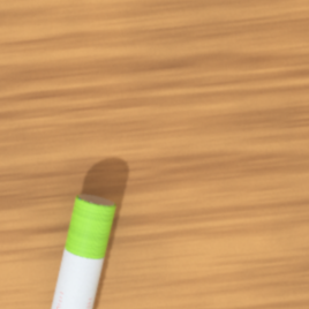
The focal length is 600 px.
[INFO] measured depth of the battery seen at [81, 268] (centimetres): 26
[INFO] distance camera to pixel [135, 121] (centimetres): 27
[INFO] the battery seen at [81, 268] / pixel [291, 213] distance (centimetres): 10
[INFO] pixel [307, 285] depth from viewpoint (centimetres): 30
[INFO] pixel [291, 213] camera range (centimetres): 29
